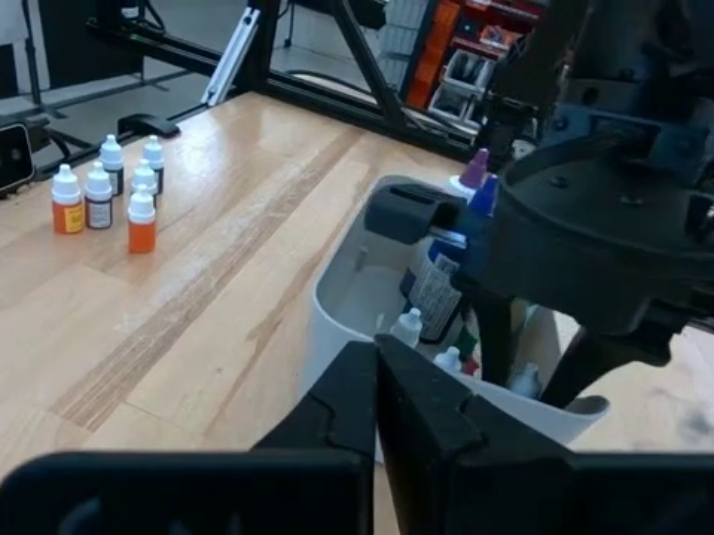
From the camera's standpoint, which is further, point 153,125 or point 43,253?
point 153,125

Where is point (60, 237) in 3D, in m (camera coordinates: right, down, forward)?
(-0.208, -0.021, 0.324)

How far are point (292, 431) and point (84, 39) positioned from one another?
10.096 ft

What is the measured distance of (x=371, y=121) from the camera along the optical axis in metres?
0.679

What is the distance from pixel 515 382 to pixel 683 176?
115 millimetres

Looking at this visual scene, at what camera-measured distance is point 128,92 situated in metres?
2.733

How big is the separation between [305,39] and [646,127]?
443.0cm

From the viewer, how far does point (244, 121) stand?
59.3 centimetres

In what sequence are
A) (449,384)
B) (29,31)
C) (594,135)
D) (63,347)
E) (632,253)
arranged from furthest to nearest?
(29,31) → (63,347) → (594,135) → (632,253) → (449,384)

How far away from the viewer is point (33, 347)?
246 mm

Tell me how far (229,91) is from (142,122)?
0.194 meters

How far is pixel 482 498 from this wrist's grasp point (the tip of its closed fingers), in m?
0.060

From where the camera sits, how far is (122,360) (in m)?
0.255

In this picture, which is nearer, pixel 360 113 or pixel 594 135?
pixel 594 135

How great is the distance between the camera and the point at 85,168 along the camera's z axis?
0.408 metres

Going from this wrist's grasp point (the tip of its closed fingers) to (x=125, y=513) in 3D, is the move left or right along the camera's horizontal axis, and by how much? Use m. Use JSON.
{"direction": "left", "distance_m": 0.021}

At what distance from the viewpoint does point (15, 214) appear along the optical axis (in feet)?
1.080

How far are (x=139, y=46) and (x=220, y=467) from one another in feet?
2.738

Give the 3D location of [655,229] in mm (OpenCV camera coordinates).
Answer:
(82, -10, 137)

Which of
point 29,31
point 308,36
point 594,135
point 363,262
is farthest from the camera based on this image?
point 308,36

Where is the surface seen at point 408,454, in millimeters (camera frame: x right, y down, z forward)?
(8, 30, 77)

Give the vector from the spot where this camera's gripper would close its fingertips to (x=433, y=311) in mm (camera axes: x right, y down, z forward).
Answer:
(46, 10, 213)

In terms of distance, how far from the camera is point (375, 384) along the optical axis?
0.080m

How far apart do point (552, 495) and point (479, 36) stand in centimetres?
243.6

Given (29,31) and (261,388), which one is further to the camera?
(29,31)

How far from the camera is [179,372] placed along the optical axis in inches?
10.25

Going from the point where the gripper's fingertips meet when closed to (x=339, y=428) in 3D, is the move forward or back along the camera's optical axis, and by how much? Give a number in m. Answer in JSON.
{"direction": "back", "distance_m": 0.046}
